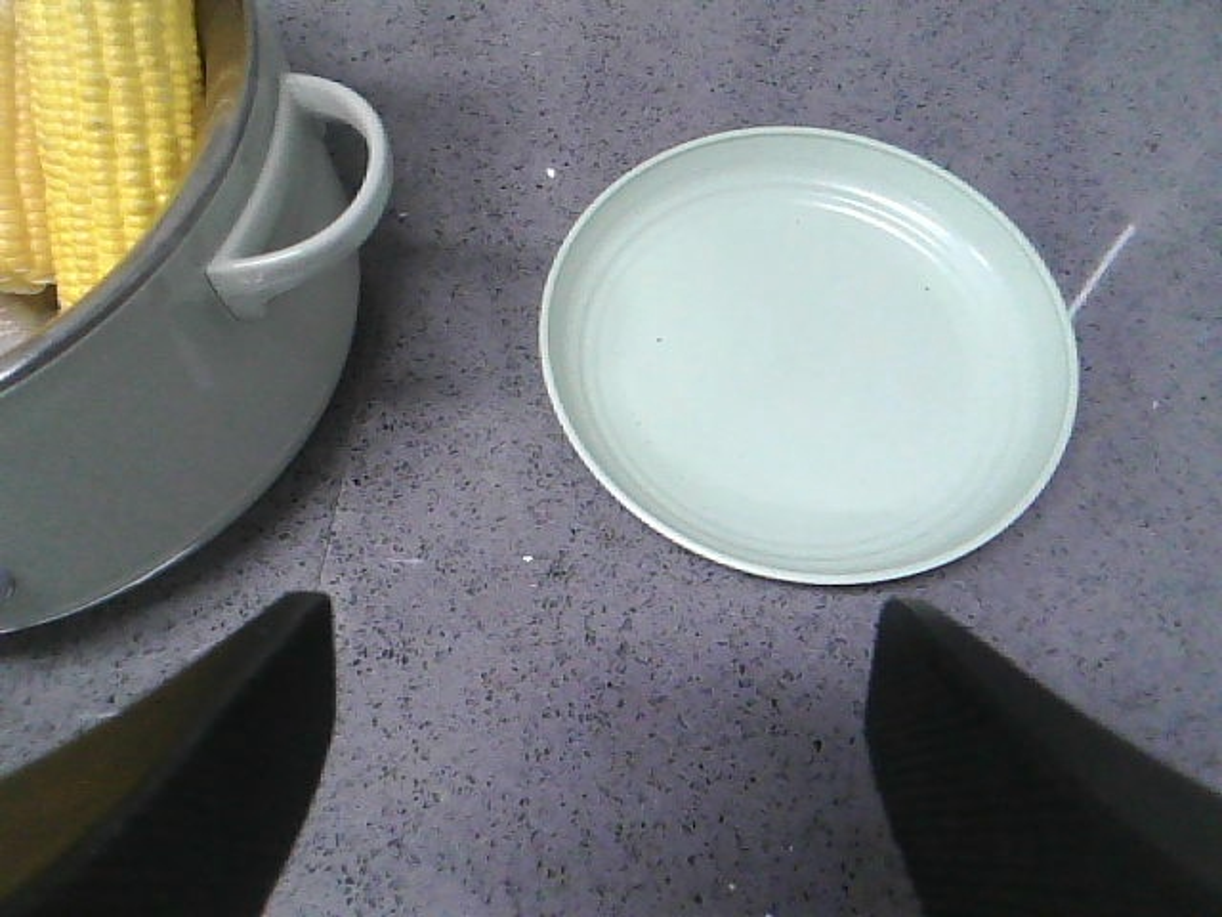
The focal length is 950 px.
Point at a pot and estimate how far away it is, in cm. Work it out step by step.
Pixel: (159, 402)
Edge pixels: (22, 628), (331, 83)
Apparent size = √((331 − 22)² + (628 − 83)²) = 627 px
Actual size ≈ 18.4 cm
Depth = focal length × actual size ÷ apparent size = 950 × 18.4 ÷ 627 = 27.9 cm
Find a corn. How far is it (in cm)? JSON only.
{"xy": [117, 94], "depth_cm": 26.0}
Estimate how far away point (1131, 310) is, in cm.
39.0
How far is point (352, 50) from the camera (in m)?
0.452
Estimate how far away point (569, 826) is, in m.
0.297
